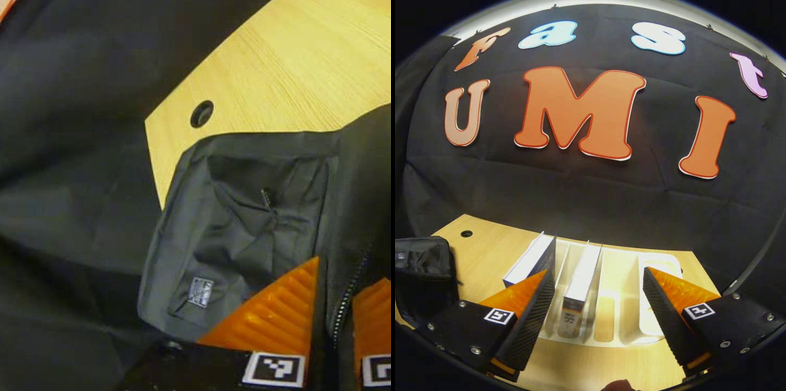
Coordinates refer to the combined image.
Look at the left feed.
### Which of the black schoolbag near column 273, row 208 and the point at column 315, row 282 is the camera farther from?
black schoolbag near column 273, row 208

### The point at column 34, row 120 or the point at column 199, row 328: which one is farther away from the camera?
point at column 34, row 120

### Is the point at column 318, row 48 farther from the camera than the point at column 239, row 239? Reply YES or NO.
YES.

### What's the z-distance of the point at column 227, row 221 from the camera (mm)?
368

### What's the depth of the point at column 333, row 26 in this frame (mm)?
411

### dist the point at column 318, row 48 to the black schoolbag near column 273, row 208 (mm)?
289

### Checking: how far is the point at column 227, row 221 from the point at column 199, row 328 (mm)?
142

